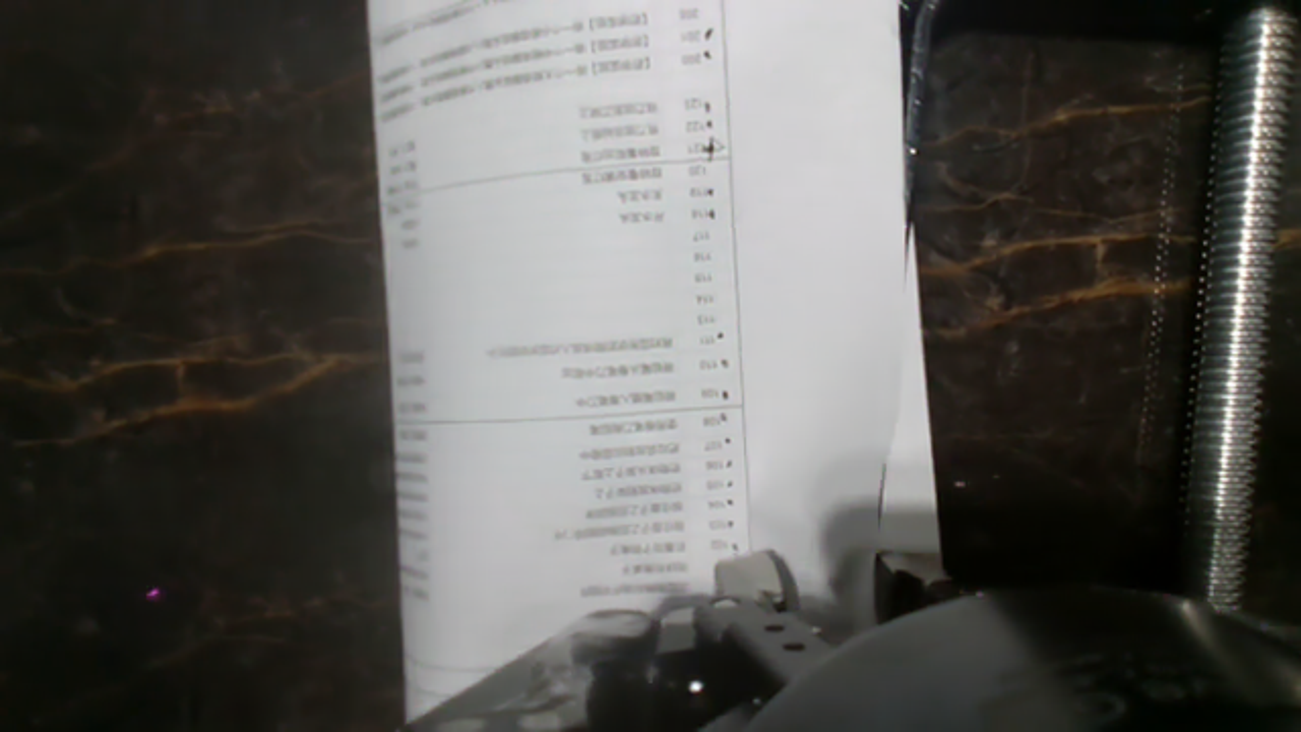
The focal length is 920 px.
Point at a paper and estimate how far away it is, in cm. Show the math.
Pixel: (639, 151)
Opposite edges: (392, 358), (900, 334)
Size in pixels = √((900 − 392)² + (358 − 334)²) = 509 px
Physical size ≈ 14.0 cm
Distance from the camera = focal length × physical size / size in pixels = 920 × 14.0 / 509 = 25.3 cm
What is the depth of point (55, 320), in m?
0.275
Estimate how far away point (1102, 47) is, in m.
0.238
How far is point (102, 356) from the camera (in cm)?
27.3
